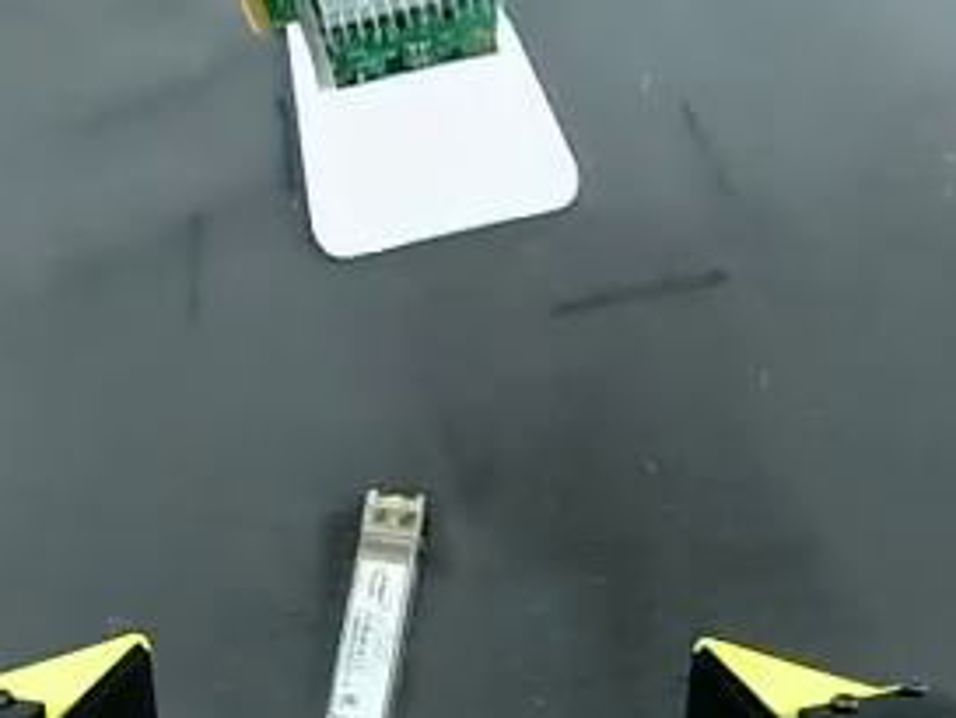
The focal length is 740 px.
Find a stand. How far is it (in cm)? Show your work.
Location: (435, 155)
Opposite edges: (298, 146), (551, 113)
Size in the image = sqrt((551 - 298)**2 + (146 - 113)**2) = 255 px
Real size ~ 8.3 cm
Depth = focal length * real size / size in the image = 740 * 8.3 / 255 = 24.1 cm
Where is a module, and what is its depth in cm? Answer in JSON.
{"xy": [376, 614], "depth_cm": 15.9}
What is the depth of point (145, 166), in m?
0.244
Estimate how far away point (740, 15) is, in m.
0.241
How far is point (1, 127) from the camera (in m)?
0.274
